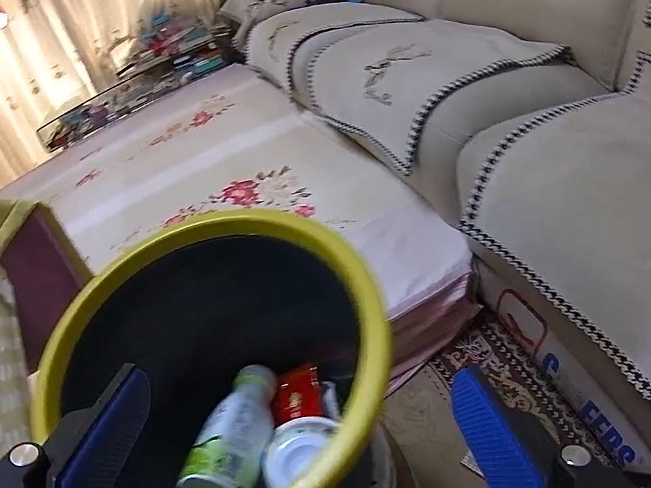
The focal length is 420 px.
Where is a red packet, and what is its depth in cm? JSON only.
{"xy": [298, 392], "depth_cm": 35.7}
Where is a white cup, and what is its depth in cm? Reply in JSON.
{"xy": [300, 453], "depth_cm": 28.6}
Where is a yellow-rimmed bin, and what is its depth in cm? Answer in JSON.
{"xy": [375, 305], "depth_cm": 21.0}
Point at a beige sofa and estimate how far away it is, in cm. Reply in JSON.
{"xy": [641, 197], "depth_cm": 43.4}
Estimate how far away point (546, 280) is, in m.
0.540
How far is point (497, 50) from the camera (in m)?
0.821
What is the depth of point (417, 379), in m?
0.852
